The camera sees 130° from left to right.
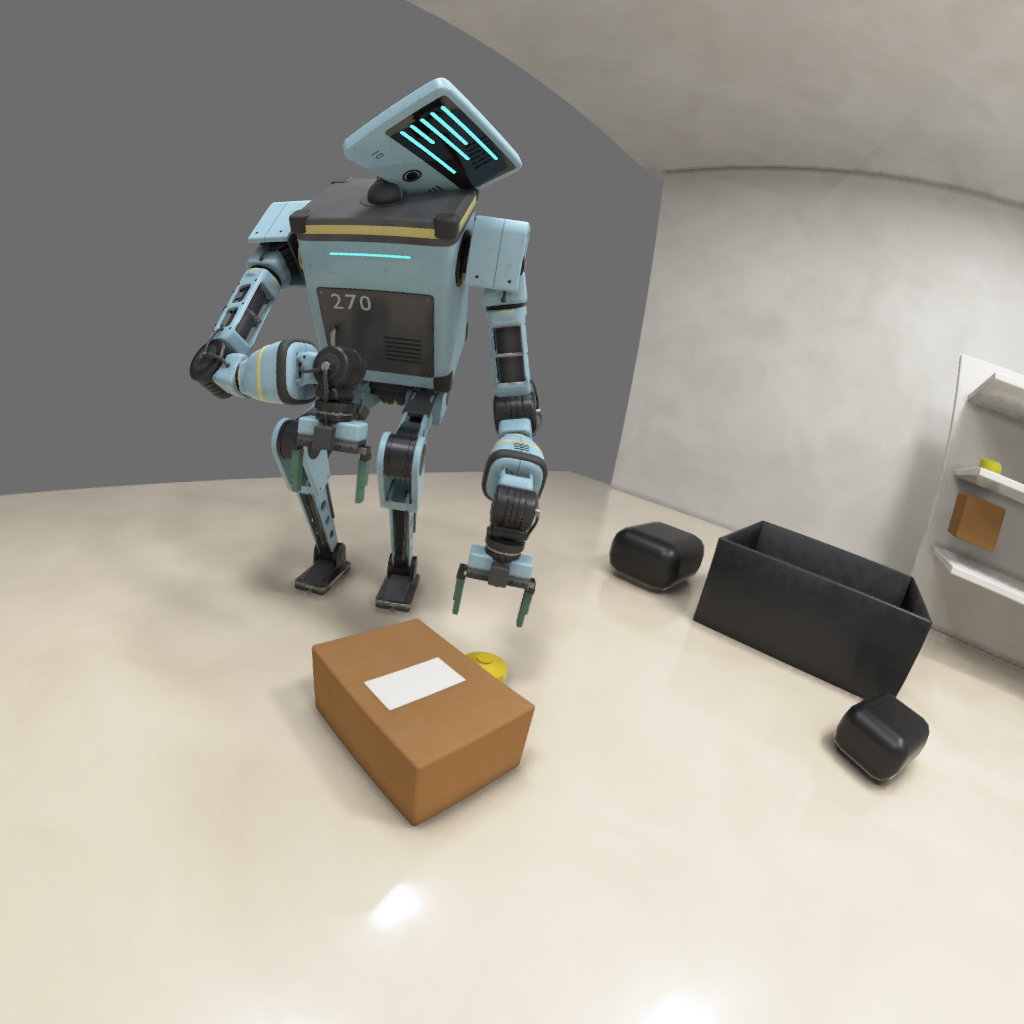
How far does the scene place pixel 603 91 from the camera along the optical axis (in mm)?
1806

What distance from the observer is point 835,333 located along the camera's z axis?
2.04 metres

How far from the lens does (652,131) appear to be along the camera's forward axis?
212.5 cm

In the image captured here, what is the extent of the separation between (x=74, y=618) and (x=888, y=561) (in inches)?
133.59

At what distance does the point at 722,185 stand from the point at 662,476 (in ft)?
7.18

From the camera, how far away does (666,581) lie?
57.10 inches

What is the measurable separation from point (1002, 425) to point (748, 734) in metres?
1.97

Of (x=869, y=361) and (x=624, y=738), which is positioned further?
(x=869, y=361)

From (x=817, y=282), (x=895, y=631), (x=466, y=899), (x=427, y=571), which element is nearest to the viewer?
(x=466, y=899)

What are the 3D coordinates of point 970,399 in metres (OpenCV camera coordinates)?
(2.054, -0.504, 1.225)

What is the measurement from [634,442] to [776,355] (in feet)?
3.88

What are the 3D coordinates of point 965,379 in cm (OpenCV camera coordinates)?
(209.3, -61.1, 126.0)

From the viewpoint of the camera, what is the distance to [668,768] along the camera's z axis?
0.69 metres

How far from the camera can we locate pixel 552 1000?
0.28m

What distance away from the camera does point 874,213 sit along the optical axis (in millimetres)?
1676

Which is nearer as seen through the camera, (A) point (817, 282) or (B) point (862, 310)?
(B) point (862, 310)

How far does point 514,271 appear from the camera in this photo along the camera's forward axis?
2.536 ft

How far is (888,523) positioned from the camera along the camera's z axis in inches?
76.16

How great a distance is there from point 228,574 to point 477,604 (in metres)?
0.70

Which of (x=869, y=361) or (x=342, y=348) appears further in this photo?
(x=869, y=361)

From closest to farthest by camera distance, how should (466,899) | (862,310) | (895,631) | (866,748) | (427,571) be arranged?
(466,899)
(866,748)
(895,631)
(427,571)
(862,310)

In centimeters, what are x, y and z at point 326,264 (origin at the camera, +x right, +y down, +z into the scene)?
(-37.6, -50.2, 76.7)

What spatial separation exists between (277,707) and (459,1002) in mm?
562
